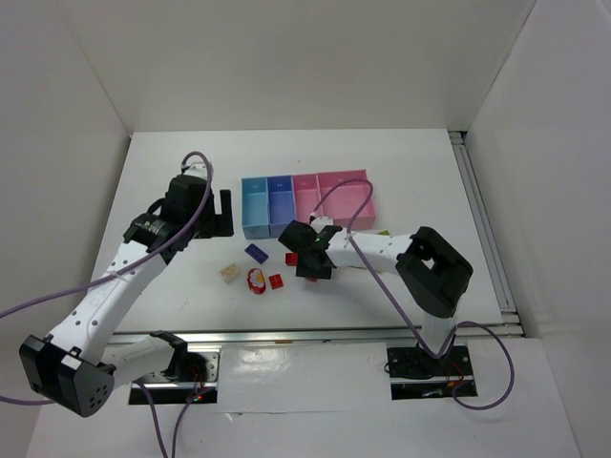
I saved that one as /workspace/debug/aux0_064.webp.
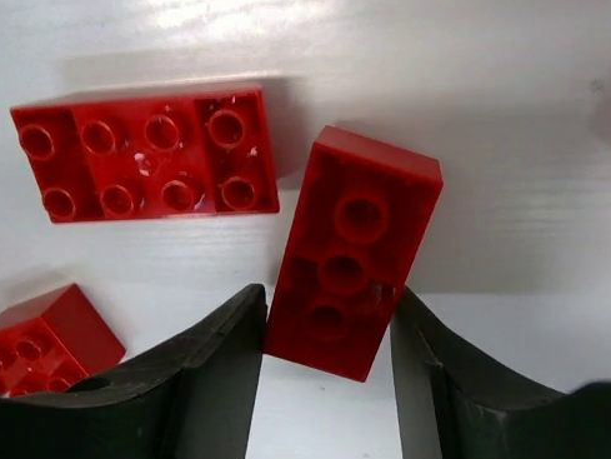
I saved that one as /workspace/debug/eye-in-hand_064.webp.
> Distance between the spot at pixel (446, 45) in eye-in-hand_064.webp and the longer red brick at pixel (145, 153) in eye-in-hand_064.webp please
79 mm.
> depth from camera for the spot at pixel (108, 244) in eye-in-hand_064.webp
160 mm.
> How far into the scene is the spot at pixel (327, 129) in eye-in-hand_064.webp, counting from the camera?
128 mm.
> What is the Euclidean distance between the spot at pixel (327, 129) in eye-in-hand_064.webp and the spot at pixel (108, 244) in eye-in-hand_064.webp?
81 mm.
